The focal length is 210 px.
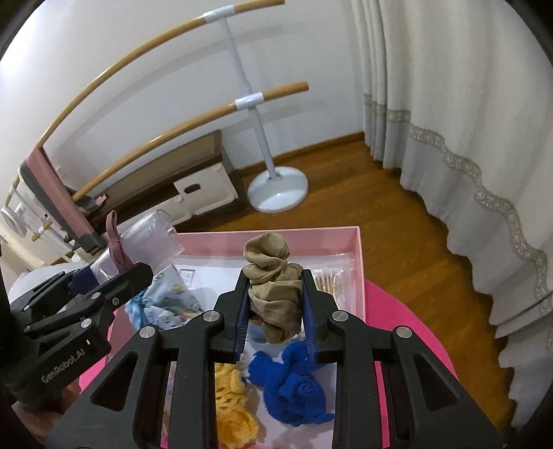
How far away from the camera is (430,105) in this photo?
64.3cm

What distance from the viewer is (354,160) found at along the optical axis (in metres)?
1.410

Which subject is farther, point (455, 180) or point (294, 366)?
point (455, 180)

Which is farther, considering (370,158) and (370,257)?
(370,158)

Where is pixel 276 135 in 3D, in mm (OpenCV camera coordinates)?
(21, -588, 1382)

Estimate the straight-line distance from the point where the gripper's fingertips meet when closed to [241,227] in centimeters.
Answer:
117.5

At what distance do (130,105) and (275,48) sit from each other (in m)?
0.910

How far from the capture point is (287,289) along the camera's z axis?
0.326ft

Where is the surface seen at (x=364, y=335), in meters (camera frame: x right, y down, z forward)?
(0.032, 0.041, 0.063)

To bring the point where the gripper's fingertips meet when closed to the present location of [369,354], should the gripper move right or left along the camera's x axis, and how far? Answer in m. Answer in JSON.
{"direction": "right", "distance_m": 0.030}

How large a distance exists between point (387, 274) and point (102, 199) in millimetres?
1796

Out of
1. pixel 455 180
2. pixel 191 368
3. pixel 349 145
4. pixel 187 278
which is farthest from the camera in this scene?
pixel 349 145

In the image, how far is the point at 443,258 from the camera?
0.821 meters

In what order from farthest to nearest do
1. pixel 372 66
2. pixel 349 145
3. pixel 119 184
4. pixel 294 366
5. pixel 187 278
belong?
pixel 349 145 → pixel 119 184 → pixel 372 66 → pixel 187 278 → pixel 294 366

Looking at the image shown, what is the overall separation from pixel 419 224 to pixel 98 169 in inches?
83.02

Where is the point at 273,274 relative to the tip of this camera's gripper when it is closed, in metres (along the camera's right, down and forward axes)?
(-0.001, -0.010, -0.025)

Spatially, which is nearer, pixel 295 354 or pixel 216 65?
pixel 295 354

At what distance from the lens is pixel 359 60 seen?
101.9 centimetres

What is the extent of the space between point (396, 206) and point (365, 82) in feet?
2.532

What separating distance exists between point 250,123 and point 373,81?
31.77 inches

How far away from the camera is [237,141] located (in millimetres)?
1329

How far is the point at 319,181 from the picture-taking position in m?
1.356

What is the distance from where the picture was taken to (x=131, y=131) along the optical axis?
1047mm

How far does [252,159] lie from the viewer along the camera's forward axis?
146.2cm

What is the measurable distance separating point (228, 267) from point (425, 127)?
1.019 m

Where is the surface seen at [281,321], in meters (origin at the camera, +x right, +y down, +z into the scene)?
(0.004, 0.049, 0.096)

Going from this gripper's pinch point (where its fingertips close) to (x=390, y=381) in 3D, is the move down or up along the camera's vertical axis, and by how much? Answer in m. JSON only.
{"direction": "down", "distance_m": 0.021}
